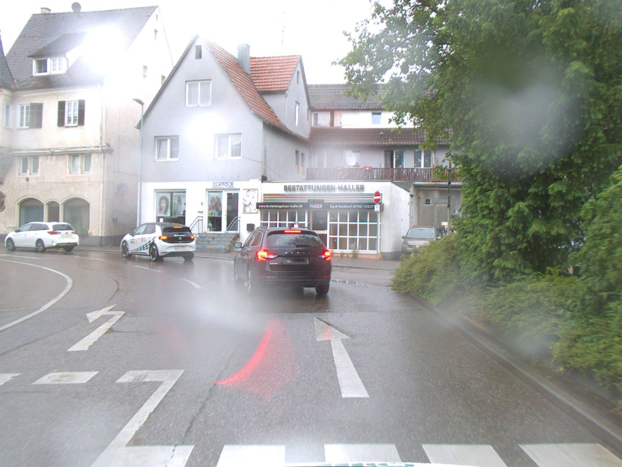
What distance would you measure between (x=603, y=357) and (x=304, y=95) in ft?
125

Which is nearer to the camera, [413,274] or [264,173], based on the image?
[413,274]

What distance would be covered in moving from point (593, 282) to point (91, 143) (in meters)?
36.1

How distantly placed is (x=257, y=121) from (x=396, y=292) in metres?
21.5

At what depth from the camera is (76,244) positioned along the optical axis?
32.3 meters

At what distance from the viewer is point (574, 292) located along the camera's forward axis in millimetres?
6331

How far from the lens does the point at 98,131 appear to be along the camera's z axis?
37.7 meters

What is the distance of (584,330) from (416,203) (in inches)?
1415

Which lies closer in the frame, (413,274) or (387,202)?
(413,274)

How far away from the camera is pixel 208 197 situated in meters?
35.3

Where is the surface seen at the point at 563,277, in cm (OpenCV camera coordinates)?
(311, 52, 764)

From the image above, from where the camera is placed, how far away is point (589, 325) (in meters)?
6.00

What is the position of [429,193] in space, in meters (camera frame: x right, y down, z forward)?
(7.95, -2.58, 41.85)

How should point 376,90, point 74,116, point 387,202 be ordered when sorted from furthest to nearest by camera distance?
point 74,116 > point 387,202 > point 376,90

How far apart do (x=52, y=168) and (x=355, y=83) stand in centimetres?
2889

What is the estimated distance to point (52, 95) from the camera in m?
39.0

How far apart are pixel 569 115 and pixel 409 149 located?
115 feet

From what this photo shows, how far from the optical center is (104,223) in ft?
124

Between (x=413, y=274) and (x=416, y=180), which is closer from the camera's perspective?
(x=413, y=274)

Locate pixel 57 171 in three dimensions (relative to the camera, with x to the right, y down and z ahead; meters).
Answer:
(-15.60, -3.67, 39.16)

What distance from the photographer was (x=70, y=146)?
3844 centimetres

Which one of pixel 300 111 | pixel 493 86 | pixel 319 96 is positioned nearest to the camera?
pixel 493 86

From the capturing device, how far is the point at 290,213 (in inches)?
1337
